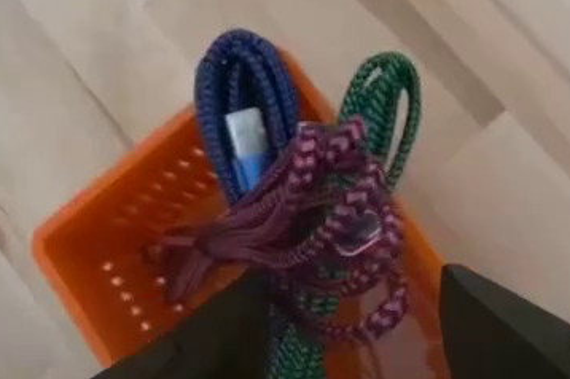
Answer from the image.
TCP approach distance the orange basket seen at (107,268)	3.2 in
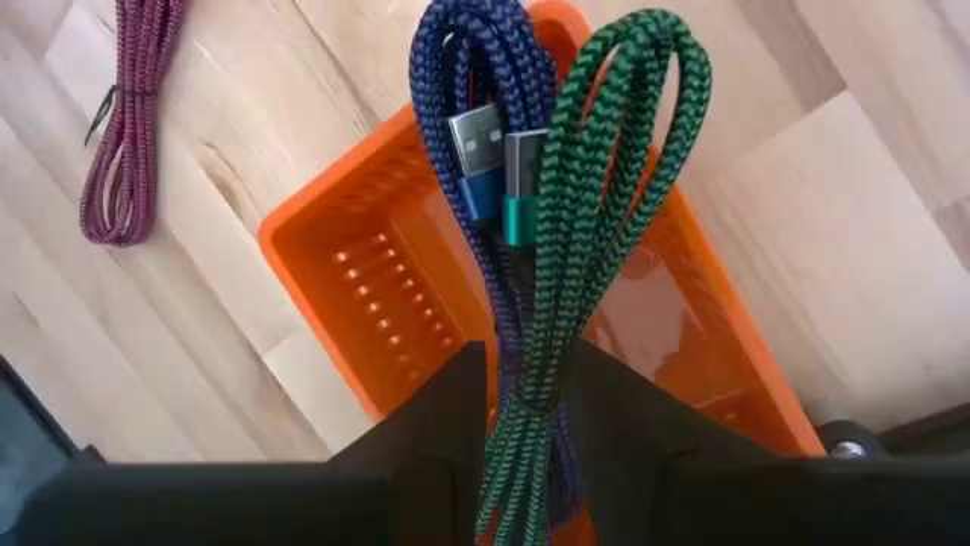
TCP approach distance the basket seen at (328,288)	2.1 in
